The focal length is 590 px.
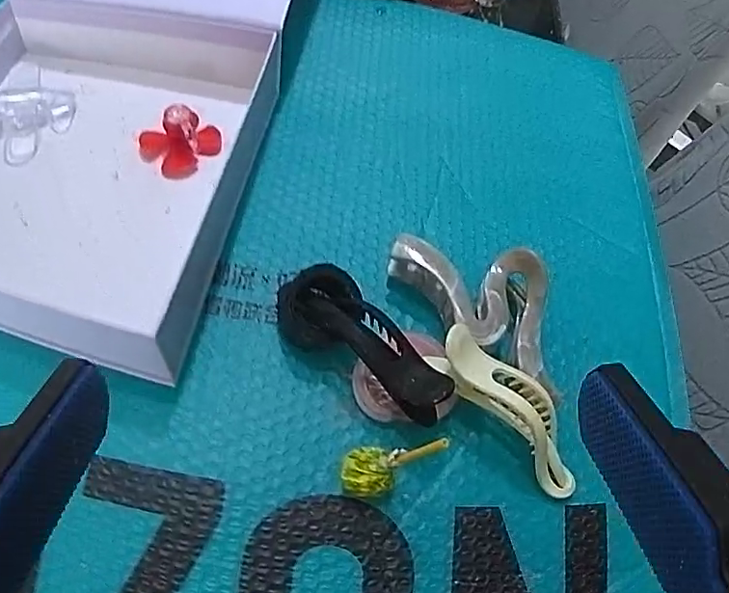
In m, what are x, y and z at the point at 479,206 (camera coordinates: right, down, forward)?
(0.075, -0.057, 0.376)

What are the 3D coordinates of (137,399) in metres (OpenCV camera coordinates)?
(-0.117, 0.057, 0.291)

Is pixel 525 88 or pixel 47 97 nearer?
pixel 47 97

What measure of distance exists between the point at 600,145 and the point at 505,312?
186mm

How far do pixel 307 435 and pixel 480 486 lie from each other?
0.306ft

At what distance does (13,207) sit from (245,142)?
0.521 feet

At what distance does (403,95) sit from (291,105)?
0.268ft

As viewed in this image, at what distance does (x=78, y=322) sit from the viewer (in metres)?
0.25

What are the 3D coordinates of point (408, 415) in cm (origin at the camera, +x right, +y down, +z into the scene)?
(2.2, 5.9, 29.1)

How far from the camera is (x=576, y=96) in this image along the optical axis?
16.72 inches

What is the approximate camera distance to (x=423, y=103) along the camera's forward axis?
0.41m

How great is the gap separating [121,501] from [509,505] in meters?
0.19

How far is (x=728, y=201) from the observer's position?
1.413ft

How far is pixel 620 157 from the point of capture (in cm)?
40.4

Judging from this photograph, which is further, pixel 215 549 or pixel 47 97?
pixel 47 97

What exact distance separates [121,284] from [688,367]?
0.42 meters

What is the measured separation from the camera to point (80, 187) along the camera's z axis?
341 millimetres

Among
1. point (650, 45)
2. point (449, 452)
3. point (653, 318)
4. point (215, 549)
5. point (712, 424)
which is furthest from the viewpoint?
point (650, 45)

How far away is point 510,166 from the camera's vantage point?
1.289 feet

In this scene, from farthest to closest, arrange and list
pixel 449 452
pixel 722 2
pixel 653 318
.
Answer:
pixel 722 2 > pixel 653 318 > pixel 449 452

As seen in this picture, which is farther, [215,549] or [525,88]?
[525,88]

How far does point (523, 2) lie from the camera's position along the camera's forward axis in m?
0.52

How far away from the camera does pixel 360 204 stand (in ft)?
1.20
